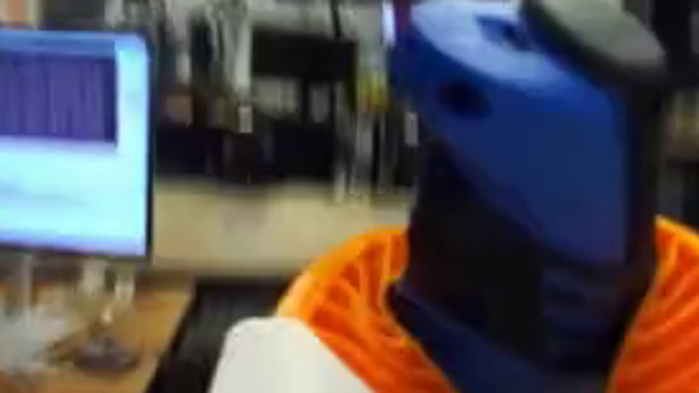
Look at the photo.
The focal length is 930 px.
- Length of the straight line joining pixel column 75, row 174 and pixel column 167, row 302 in m? Round it. Leave out the unit.
= 0.4
- Which is farther from the spot the photo was taken from, pixel column 192, row 310 or pixel column 552, row 233?
= pixel column 192, row 310
- Which is further off, pixel column 378, row 202 or pixel column 103, row 348?
= pixel column 378, row 202
- What's the camera's distance to pixel column 128, row 121 in m? Round it. Leave out the unit.
= 1.6
- Pixel column 167, row 302 further away than pixel column 75, row 174?
= Yes
